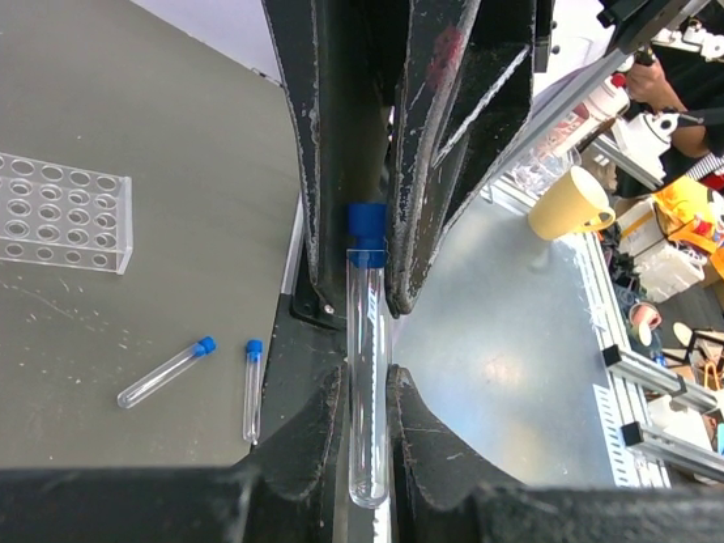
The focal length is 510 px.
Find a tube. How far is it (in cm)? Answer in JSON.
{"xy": [190, 356], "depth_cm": 41.3}
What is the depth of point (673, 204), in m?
2.706
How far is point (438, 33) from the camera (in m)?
0.108
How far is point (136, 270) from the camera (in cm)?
42.5
